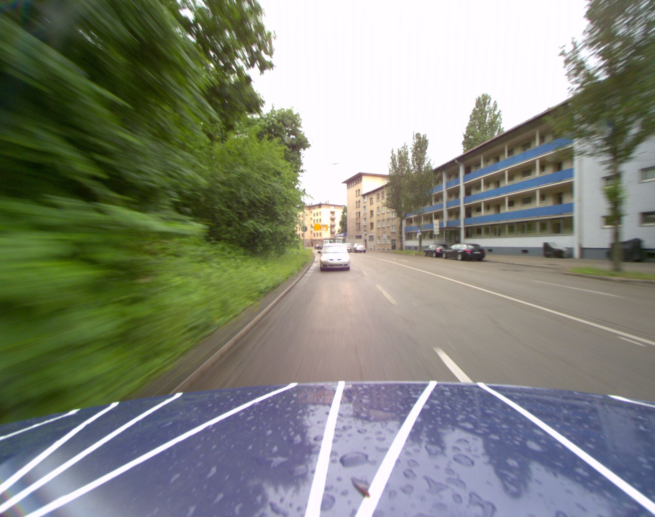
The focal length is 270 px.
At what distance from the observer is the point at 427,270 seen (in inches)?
606

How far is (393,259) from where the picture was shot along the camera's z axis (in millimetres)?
24373

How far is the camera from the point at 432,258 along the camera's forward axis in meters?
26.4

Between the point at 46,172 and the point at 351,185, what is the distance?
236 feet

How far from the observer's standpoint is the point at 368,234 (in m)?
62.5

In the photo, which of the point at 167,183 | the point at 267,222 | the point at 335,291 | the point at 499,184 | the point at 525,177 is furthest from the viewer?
the point at 499,184

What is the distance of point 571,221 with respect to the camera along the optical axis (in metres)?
20.7

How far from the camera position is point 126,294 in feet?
9.95

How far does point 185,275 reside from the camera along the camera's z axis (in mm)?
7237

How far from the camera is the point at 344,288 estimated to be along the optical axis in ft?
32.0

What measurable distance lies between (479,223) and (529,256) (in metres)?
7.40

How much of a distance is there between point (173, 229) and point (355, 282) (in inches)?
285

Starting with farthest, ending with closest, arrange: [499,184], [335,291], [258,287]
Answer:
[499,184] → [335,291] → [258,287]

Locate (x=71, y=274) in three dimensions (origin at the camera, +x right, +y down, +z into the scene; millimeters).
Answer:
(-2414, 143, 2723)

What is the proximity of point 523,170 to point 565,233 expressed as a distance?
7528 mm

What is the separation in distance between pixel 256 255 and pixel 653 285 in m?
16.4

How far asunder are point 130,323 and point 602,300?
34.3 ft

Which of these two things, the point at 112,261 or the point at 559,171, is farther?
the point at 559,171

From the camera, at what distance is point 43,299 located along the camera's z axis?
182cm

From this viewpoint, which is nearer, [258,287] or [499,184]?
[258,287]

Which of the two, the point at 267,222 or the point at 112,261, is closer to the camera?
the point at 112,261

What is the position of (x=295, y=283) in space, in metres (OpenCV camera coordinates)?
(-1.19, 0.96, 10.84)

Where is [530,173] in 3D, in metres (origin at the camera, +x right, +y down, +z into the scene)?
(19.60, -8.13, 24.61)
